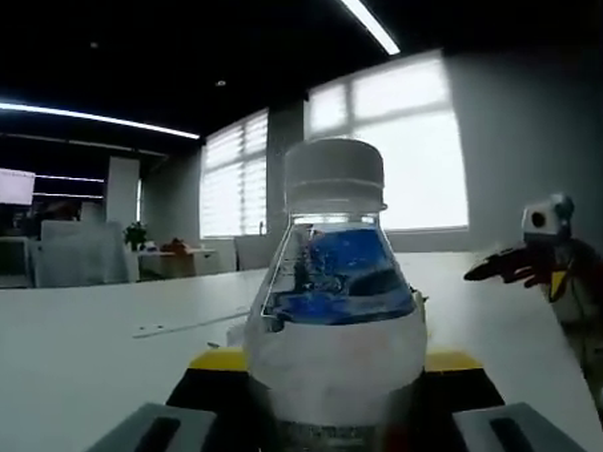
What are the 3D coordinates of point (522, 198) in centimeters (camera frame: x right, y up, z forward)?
(180.4, 21.5, 179.4)

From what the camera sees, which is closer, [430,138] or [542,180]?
[542,180]

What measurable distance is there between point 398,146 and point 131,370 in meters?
2.769

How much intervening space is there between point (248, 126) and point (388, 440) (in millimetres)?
4415

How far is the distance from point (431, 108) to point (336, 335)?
281.4 centimetres

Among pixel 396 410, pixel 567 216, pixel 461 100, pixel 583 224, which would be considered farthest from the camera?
pixel 461 100

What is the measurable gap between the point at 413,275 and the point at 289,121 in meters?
3.040

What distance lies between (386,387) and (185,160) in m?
5.954

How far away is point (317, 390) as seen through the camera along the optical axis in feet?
0.239

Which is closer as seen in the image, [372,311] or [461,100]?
[372,311]

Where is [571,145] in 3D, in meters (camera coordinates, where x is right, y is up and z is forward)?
(2.166, 0.654, 1.423)

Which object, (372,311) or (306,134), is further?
(306,134)

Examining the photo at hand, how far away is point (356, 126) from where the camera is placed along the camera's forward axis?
290.9 cm

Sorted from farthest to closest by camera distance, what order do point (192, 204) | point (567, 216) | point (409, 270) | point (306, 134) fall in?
1. point (192, 204)
2. point (306, 134)
3. point (409, 270)
4. point (567, 216)

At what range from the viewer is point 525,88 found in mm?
1660

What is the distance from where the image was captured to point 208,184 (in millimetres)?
4825

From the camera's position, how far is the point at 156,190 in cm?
624.9

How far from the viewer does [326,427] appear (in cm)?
7.2

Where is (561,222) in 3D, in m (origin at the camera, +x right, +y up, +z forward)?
(0.375, 0.001, 0.282)

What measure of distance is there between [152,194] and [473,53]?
7062mm

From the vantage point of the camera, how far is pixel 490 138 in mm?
1956

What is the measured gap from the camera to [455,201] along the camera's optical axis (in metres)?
2.224

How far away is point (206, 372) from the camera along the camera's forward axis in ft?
0.301
